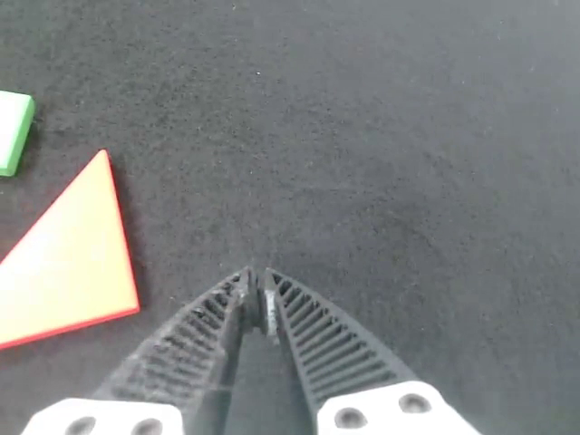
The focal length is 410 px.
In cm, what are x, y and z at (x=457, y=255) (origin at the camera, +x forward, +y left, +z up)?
(19.9, -8.3, -2.1)

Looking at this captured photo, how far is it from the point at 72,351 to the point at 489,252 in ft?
0.61

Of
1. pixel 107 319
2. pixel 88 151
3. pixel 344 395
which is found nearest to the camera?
pixel 344 395

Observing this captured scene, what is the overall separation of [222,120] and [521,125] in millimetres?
175

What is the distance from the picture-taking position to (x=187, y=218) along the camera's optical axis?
0.17 metres

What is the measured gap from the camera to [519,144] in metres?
0.24

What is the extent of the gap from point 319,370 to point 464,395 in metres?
0.12

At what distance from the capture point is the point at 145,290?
15.8 centimetres

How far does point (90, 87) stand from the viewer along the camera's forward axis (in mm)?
183

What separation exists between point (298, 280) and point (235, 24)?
0.14 m

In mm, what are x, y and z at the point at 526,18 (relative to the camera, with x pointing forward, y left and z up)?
(281, -164, 131)

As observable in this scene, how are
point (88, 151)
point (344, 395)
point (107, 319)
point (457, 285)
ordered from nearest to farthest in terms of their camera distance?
point (344, 395) < point (107, 319) < point (88, 151) < point (457, 285)

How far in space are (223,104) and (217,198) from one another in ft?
0.16

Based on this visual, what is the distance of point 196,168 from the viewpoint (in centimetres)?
18.2

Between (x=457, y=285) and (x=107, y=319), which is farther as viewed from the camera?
(x=457, y=285)

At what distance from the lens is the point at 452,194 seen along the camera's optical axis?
0.21m

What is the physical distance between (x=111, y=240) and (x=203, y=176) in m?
0.05

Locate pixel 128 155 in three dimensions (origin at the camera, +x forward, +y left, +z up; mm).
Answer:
(176, 67, 24)

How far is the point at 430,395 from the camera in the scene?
7.7cm

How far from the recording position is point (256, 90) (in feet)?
0.68

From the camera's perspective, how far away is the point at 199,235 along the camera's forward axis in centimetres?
17.2

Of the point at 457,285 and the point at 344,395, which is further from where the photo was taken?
the point at 457,285
